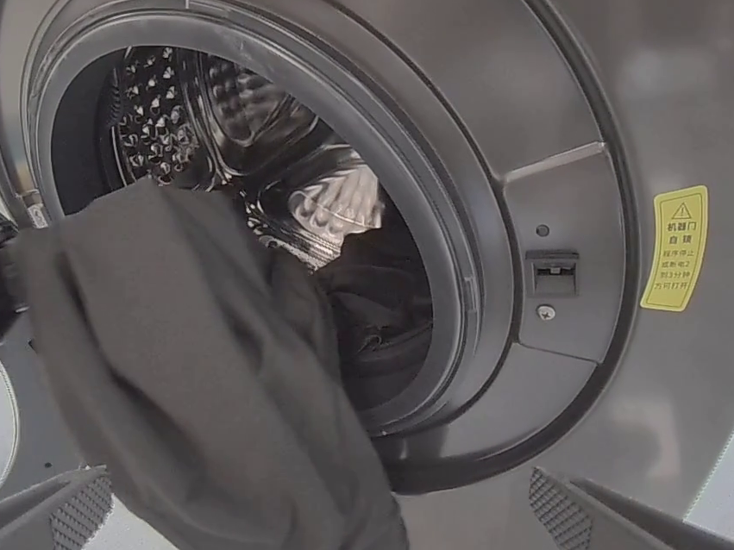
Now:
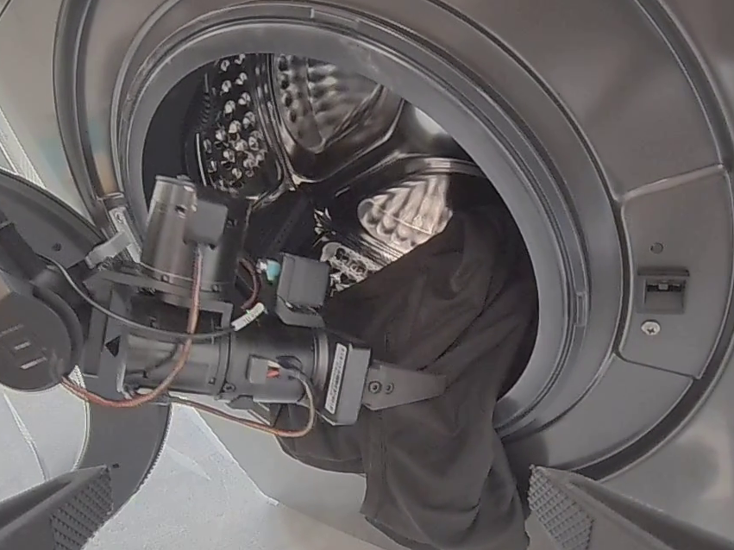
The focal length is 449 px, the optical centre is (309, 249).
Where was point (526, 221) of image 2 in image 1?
[410, 207]
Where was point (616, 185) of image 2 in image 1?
[496, 167]
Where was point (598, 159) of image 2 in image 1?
[476, 142]
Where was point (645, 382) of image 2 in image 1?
[547, 368]
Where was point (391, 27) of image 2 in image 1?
[264, 15]
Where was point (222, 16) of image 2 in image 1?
[109, 10]
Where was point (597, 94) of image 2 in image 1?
[469, 74]
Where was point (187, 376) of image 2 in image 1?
moved
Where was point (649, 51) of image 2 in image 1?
[518, 27]
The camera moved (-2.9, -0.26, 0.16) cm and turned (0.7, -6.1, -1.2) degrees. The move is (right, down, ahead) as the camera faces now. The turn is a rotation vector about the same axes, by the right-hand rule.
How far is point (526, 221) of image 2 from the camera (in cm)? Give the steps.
Same point in image 1: (410, 207)
Lens distortion: too large to triangulate
Depth ≈ 17.5 cm
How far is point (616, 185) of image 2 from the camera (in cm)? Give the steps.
Same point in image 1: (496, 167)
Lens distortion: too large to triangulate
Depth ≈ 14.7 cm
